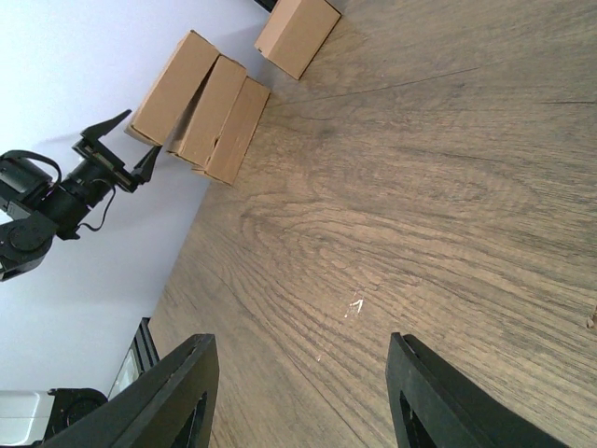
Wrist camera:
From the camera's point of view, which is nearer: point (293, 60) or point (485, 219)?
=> Point (485, 219).
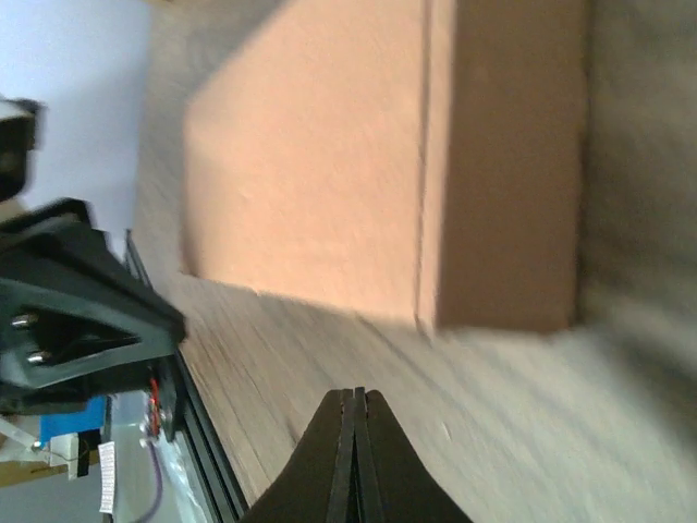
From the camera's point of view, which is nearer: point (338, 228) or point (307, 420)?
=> Point (338, 228).
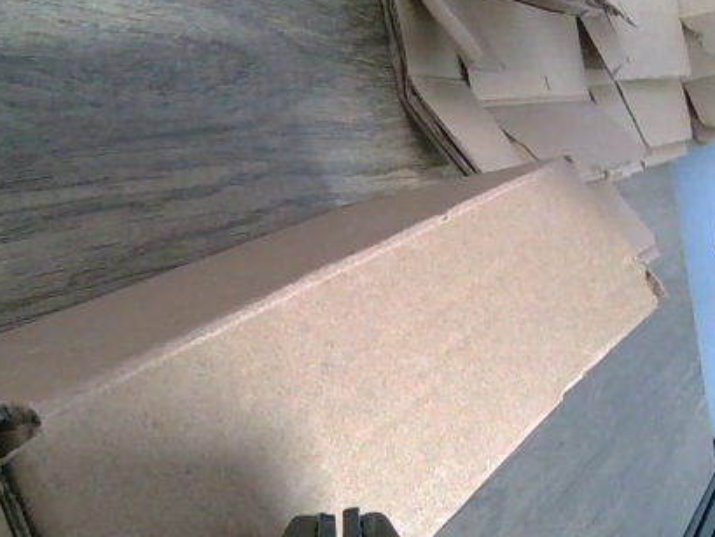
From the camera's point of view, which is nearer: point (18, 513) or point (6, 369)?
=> Point (18, 513).
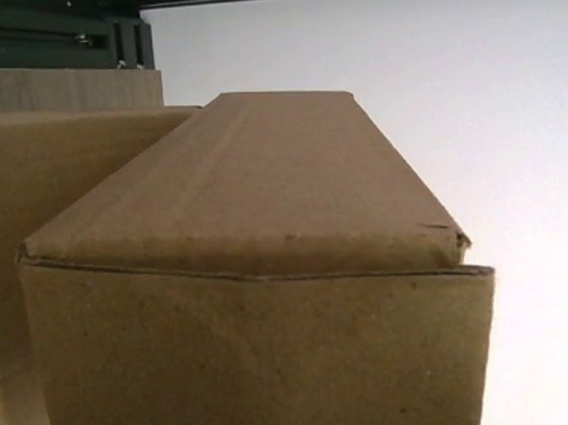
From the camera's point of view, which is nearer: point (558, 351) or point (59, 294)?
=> Point (59, 294).
